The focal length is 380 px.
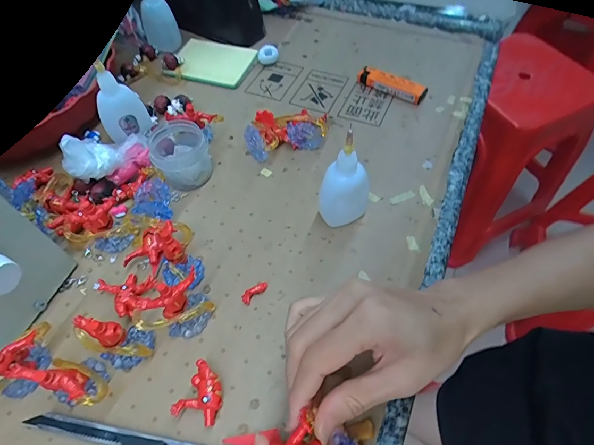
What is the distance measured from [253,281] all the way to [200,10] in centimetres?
44.0

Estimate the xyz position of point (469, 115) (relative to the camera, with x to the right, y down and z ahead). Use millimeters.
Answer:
(200, -124, 435)

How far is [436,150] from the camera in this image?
15.19 inches

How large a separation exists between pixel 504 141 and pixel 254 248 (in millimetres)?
738

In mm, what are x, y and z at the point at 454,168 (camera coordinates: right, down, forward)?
(163, -56, 390)

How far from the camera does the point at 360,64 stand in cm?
48.8

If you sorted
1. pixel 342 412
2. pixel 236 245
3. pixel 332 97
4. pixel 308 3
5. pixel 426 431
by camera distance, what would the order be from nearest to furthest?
pixel 342 412, pixel 236 245, pixel 426 431, pixel 332 97, pixel 308 3

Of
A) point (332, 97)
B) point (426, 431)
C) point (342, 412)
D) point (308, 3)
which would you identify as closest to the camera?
point (342, 412)

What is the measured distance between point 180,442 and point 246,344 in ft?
0.251

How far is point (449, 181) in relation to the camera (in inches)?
14.97

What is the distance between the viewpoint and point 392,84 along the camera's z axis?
1.501 ft

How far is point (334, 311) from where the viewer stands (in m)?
0.219

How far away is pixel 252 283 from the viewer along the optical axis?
316mm

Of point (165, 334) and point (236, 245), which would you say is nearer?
point (165, 334)

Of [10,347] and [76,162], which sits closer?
[10,347]

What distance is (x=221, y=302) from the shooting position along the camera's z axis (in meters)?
0.308

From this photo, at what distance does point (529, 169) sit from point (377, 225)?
43.88 inches

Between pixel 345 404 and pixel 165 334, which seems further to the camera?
pixel 165 334

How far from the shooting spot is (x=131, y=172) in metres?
0.372

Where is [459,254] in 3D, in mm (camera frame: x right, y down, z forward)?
(507, 99, 1169)

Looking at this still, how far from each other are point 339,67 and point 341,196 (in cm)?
24.6

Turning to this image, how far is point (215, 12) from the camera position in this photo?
21.00 inches

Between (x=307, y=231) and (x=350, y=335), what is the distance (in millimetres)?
145
